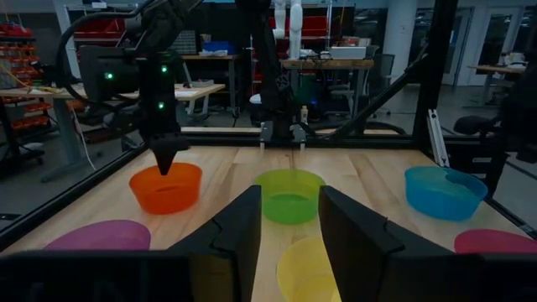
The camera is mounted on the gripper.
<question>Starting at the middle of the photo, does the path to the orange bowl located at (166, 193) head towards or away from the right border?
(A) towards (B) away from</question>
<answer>B</answer>
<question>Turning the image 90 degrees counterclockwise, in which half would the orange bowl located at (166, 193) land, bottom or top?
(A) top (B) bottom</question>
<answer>B</answer>
